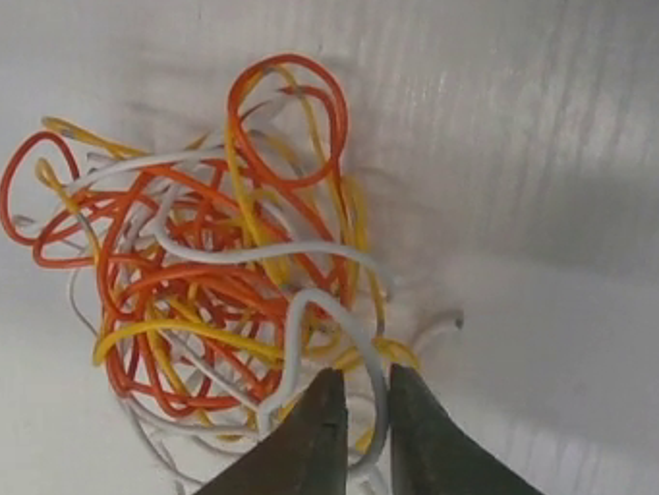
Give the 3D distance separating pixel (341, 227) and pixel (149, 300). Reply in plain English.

A string stretched from pixel (341, 227) to pixel (149, 300) would measure 4.7 cm.

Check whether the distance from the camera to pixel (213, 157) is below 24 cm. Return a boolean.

true

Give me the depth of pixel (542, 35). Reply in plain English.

Measured from the camera, pixel (542, 35) is 15.6 cm away.

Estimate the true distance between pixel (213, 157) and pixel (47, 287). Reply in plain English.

Between pixel (213, 157) and pixel (47, 287), the distance is 7.9 cm.

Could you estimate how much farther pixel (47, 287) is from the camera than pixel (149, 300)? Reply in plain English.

Along the depth axis, pixel (47, 287) lies beyond pixel (149, 300) by 5.1 cm.

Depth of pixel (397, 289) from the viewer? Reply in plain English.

From the viewpoint of this photo, pixel (397, 289) is 17.9 cm away.

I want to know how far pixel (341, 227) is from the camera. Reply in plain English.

Looking through the camera, pixel (341, 227) is about 17.6 cm away.

